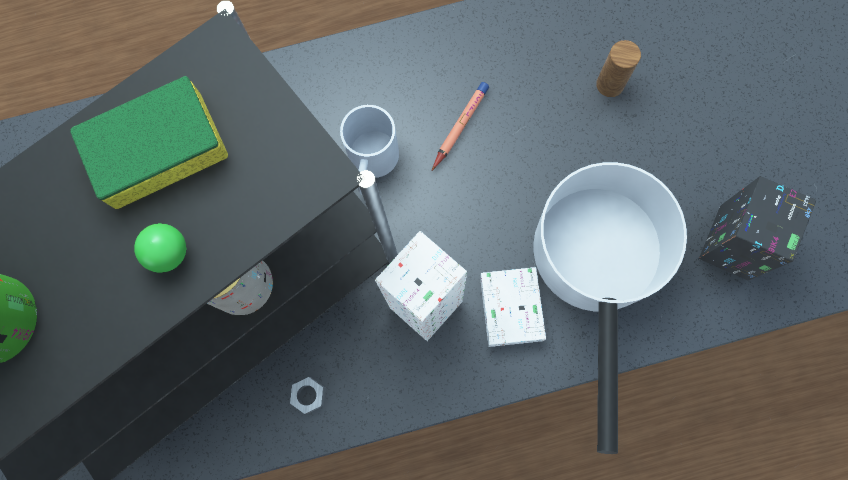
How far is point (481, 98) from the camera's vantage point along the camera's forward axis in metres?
0.995

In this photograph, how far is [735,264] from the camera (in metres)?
0.906

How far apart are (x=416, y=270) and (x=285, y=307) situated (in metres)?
0.271

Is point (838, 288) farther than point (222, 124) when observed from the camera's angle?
Yes

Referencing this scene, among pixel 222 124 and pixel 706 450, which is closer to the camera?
pixel 222 124

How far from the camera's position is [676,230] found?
0.884 m

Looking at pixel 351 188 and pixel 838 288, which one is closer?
pixel 351 188

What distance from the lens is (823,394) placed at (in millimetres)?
1747

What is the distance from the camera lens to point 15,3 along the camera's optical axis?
2044 millimetres

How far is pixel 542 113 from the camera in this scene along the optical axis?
0.998 m

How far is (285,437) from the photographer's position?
0.910 m

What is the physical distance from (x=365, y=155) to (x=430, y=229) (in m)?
0.137

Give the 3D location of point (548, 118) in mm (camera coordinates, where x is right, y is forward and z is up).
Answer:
(169, 996, 165)

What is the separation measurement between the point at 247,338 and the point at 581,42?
1.979ft

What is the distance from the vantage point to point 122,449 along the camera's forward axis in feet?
2.975

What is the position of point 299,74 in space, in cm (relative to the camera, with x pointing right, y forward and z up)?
(-17.3, 102.1, 23.0)

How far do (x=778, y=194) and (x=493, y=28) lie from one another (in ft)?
1.434
